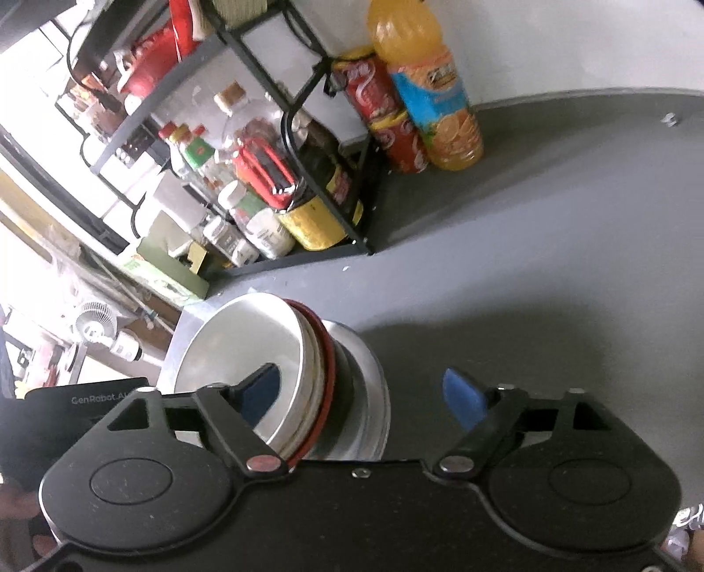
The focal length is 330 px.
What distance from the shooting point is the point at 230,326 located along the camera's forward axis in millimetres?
285

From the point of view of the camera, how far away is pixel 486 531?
39mm

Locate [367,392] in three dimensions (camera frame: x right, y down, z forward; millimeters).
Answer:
(4, 82, 265)

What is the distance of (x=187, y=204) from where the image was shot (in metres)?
0.453

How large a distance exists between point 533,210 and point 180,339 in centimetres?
58.9

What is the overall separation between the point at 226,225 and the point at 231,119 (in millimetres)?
199

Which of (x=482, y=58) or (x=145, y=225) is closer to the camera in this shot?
(x=482, y=58)

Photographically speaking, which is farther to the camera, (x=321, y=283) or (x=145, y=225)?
(x=145, y=225)

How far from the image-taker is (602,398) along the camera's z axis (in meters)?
0.220

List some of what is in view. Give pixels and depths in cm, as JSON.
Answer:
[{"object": "orange juice bottle", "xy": [435, 97], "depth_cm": 32.9}]

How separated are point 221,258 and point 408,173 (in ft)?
1.126

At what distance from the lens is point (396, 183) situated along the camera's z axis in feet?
1.546

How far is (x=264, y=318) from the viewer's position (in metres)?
0.278

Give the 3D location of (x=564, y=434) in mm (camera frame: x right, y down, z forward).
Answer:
(47, 33, 61)

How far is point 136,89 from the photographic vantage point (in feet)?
0.877

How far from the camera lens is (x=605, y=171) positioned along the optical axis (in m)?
0.319

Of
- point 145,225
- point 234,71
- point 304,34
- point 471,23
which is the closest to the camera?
point 471,23

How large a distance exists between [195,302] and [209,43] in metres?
0.458
